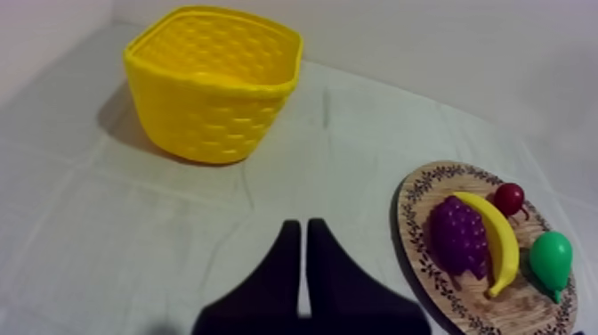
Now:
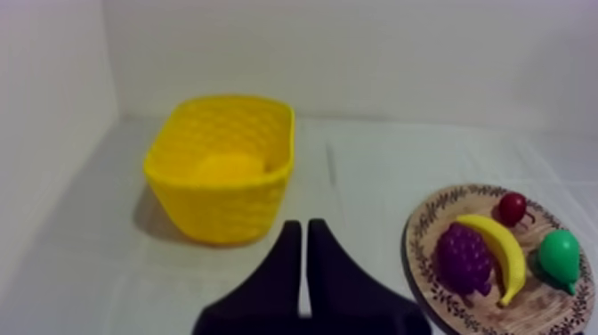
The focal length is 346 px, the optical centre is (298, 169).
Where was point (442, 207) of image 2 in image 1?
[438, 179]
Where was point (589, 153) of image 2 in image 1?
[580, 175]
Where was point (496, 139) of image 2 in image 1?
[495, 132]
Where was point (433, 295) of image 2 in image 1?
[422, 267]
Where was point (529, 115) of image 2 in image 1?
[532, 120]
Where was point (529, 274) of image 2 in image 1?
[518, 270]
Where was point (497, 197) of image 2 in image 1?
[494, 185]
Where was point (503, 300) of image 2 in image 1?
[491, 290]
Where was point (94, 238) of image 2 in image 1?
[50, 131]
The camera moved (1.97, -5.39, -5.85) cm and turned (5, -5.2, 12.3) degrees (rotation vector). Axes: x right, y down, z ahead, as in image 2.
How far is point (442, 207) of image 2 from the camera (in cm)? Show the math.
Same point in image 1: (438, 179)
Lens distortion: too large to triangulate
Depth ≈ 51.1 cm
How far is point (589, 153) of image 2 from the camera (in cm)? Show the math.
Same point in image 1: (580, 175)
Lens distortion: too large to triangulate
Depth ≈ 68.7 cm
